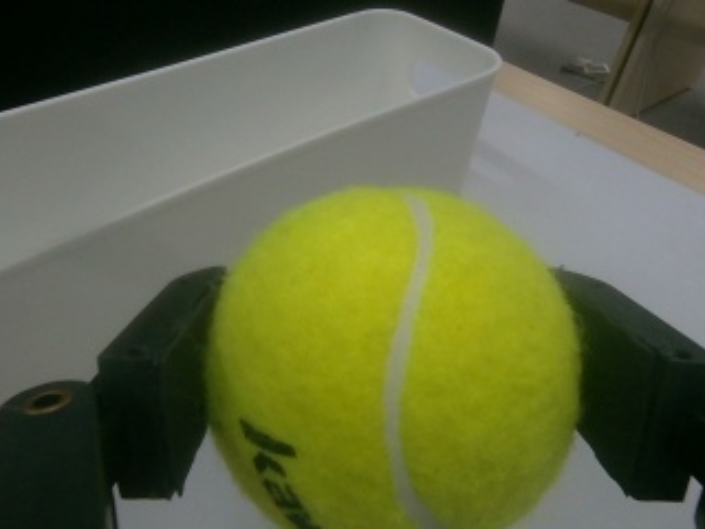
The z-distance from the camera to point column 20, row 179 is 8.1 in.
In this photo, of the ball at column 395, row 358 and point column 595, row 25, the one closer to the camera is the ball at column 395, row 358.
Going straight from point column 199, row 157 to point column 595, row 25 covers 101.6 in.
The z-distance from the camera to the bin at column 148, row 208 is 6.1 in.
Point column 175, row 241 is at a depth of 6.7 in.
